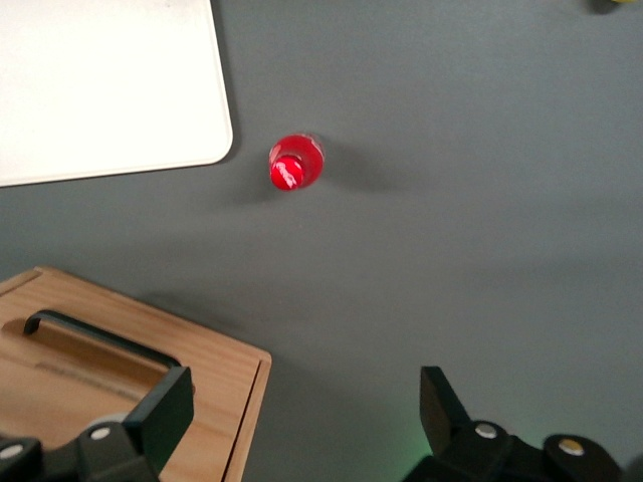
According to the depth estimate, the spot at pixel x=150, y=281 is fifty-one centimetres from the camera.
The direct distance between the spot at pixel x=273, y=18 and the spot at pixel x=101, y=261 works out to thirty-seven centimetres.
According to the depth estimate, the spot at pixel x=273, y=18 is forty-two centimetres from the camera.
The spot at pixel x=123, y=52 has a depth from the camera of forty-three centimetres.
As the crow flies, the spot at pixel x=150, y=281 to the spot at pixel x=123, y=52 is twenty-eight centimetres.
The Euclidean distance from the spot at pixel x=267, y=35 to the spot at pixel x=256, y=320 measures thirty-six centimetres.
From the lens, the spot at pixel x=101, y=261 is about fifty centimetres away.
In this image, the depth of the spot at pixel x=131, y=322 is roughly forty-seven centimetres.
